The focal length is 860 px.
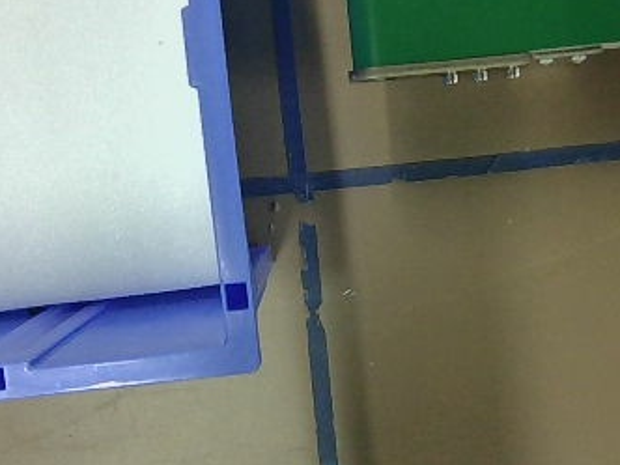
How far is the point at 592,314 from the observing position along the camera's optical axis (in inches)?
18.19

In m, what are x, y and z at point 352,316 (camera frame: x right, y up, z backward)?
(0.023, -0.045, -0.465)

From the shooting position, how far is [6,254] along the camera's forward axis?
43.2 centimetres

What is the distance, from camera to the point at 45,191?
1.405 ft

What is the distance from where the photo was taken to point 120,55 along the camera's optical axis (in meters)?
0.423

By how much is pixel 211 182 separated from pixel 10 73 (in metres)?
0.153

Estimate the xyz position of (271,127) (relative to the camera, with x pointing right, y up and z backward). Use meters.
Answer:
(-0.020, 0.055, -0.455)

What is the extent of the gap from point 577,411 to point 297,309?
161 millimetres

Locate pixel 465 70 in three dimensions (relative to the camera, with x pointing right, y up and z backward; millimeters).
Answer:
(76, 79, -415)

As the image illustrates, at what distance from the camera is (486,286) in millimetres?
462

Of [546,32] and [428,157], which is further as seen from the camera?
[428,157]

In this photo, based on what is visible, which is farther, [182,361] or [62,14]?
[62,14]

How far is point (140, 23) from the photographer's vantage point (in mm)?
422

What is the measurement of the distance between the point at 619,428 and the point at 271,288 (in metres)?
0.203

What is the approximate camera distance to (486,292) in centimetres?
46.2

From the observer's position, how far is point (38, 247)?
1.413 ft

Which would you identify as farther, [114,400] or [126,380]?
[114,400]

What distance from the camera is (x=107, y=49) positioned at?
423 mm

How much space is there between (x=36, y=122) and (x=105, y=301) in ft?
0.313

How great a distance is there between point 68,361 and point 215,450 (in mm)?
153

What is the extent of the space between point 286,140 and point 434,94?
82 mm
